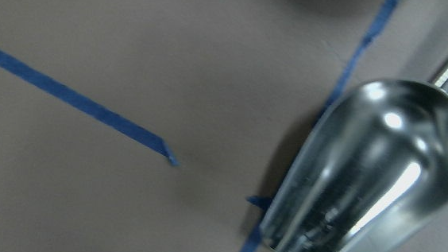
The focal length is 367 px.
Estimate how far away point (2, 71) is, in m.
0.245
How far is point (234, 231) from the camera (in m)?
0.258
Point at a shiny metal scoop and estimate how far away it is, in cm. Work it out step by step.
Pixel: (372, 177)
Opposite edges: (354, 88), (444, 204)
Apparent size = √((444 - 354)² + (204 - 88)²) = 147 px
Real size ≈ 9.0 cm
Distance = focal length × real size / apparent size = 367 × 9.0 / 147 = 22.5 cm
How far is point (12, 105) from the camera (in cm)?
24.6
